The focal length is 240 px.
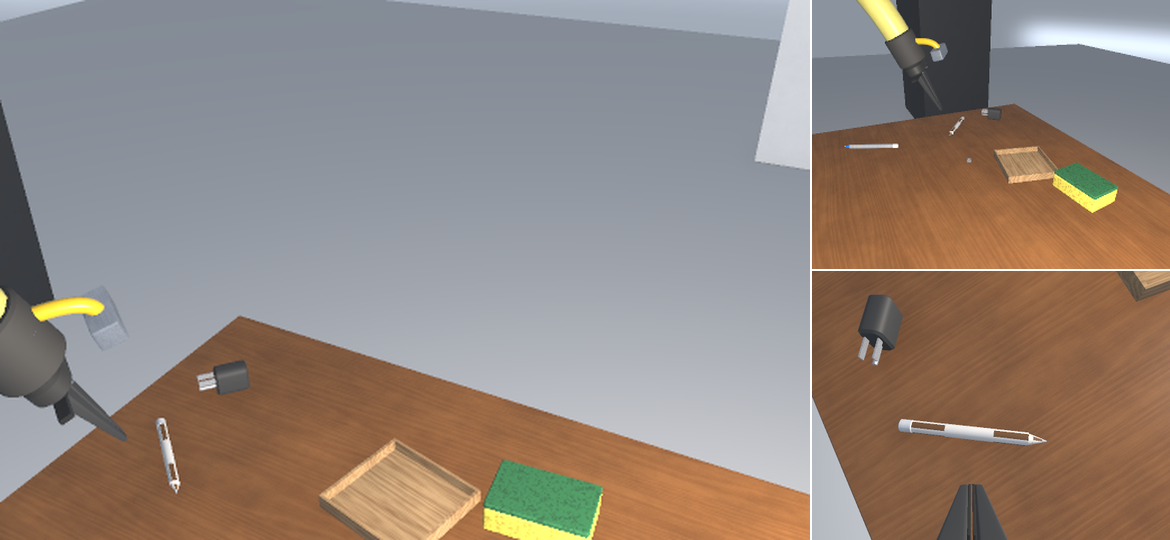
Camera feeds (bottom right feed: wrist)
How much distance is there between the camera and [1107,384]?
0.195 m

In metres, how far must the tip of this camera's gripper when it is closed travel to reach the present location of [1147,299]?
0.210

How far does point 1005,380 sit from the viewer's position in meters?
0.201

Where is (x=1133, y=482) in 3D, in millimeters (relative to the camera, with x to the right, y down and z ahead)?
(97, 53, 176)

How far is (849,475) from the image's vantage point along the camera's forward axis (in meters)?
0.188

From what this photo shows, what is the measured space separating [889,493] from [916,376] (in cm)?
9.8

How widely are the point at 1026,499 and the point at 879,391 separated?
0.495ft

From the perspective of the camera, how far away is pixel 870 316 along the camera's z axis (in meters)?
0.188

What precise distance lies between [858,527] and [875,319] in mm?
792

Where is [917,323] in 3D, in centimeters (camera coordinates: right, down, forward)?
(-6.9, -7.8, 22.2)

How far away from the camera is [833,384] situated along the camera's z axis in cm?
21.1

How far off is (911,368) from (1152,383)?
194 millimetres

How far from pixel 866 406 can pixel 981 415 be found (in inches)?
4.03

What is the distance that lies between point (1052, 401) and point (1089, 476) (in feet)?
0.197

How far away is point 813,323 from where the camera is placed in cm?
23.1

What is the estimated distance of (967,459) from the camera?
0.610 ft

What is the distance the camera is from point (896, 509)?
179mm

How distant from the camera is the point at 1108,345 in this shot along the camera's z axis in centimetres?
20.4

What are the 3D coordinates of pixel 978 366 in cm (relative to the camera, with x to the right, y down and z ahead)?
(-1.1, -3.4, 20.6)

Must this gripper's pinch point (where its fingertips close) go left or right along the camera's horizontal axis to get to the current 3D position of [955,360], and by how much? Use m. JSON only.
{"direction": "left", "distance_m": 0.021}
